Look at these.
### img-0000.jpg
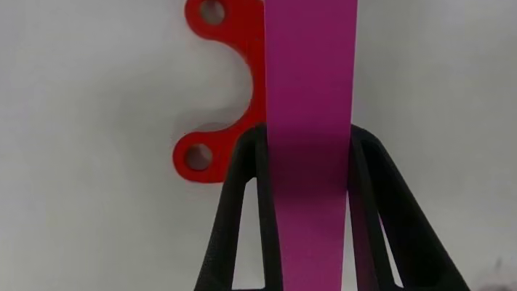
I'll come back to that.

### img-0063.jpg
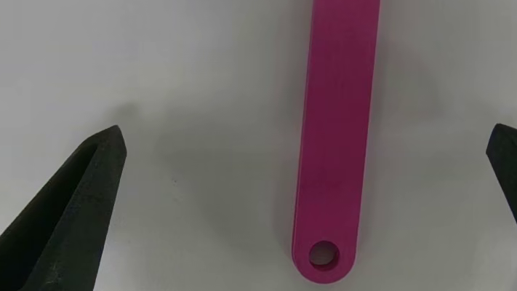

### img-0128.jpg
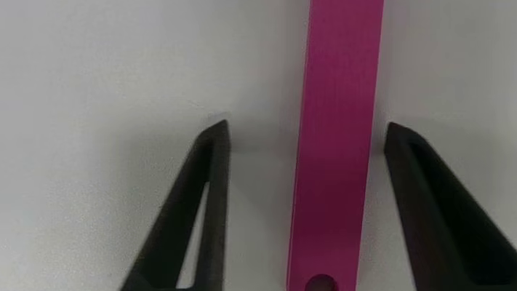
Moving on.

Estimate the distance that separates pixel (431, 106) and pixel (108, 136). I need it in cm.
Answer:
9.1
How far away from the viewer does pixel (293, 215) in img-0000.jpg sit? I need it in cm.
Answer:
12.5
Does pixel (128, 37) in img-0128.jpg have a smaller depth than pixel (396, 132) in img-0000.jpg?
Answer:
yep
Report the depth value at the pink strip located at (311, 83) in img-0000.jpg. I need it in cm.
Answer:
11.2
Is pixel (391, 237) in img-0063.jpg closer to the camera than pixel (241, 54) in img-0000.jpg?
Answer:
yep
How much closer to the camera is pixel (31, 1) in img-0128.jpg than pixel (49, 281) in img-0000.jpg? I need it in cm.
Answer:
4.0
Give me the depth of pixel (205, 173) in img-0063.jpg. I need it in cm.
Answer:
14.5
